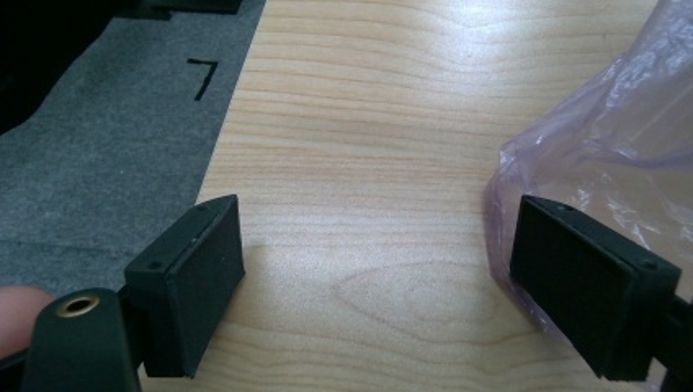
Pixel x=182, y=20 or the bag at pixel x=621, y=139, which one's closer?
the bag at pixel x=621, y=139

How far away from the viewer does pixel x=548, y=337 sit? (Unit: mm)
94 millimeters

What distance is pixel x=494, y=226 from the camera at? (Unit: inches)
4.3 inches

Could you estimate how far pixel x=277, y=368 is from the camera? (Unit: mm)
91 millimeters

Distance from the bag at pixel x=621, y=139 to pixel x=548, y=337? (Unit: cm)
6.6 centimeters

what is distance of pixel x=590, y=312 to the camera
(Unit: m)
0.066 meters

